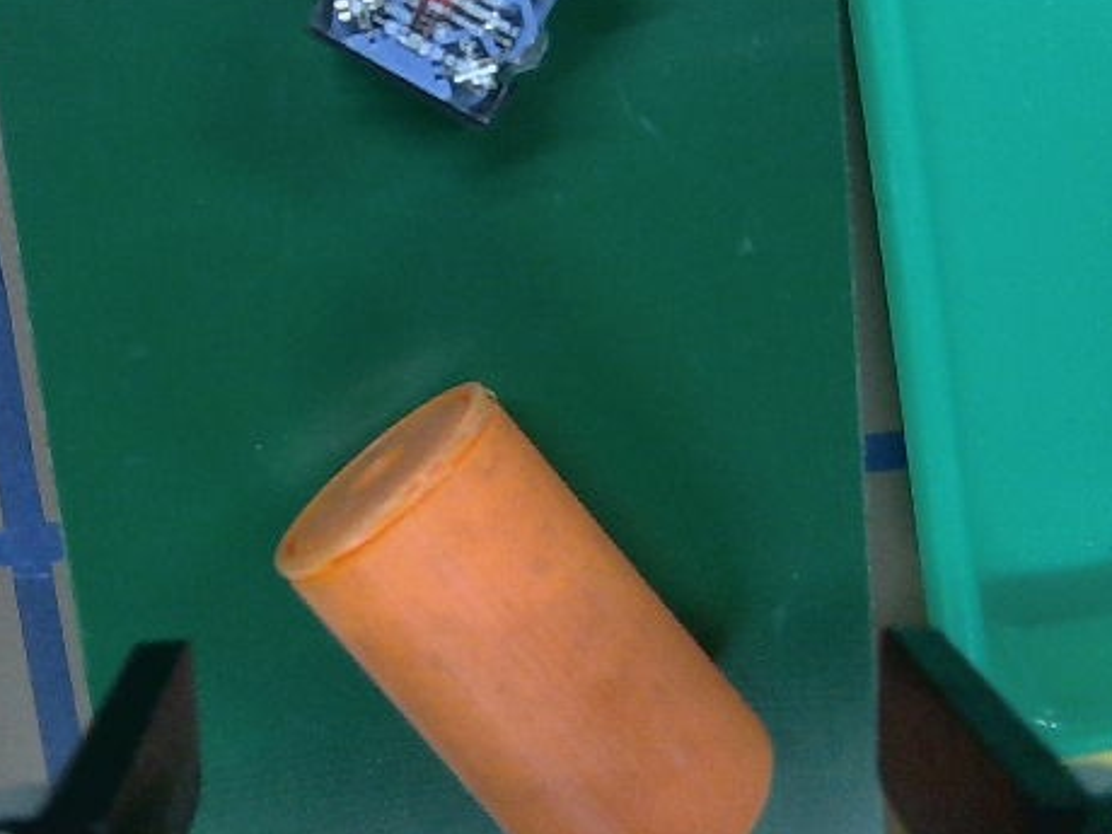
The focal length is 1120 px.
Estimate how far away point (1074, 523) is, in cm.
27.6
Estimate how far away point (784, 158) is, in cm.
20.0
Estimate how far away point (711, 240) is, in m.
0.20
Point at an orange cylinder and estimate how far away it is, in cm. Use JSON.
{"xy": [450, 559], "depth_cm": 17.1}
